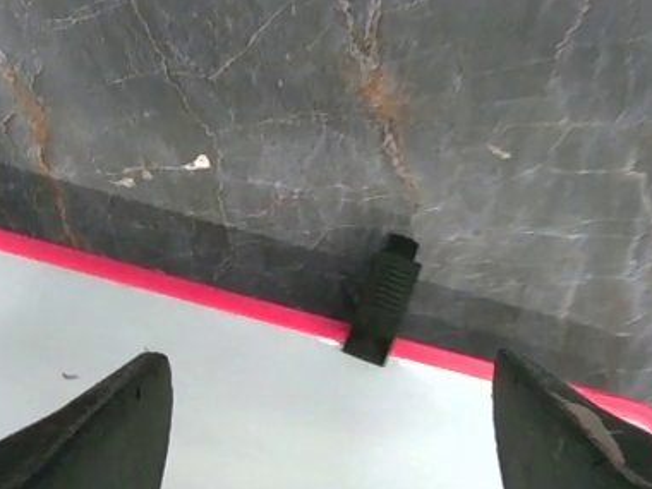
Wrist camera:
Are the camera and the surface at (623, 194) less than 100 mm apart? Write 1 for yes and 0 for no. 0
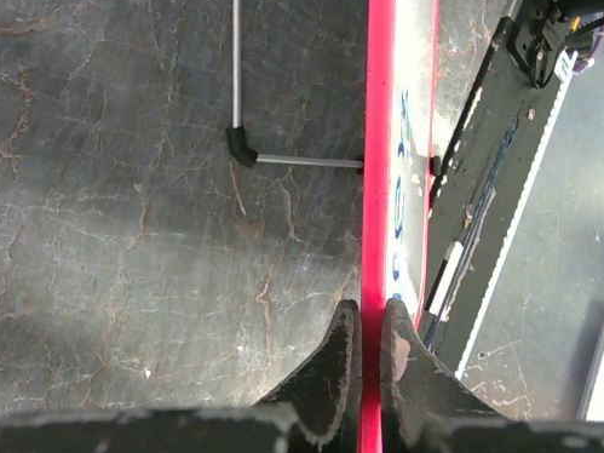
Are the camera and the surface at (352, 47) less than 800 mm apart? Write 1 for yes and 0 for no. 1
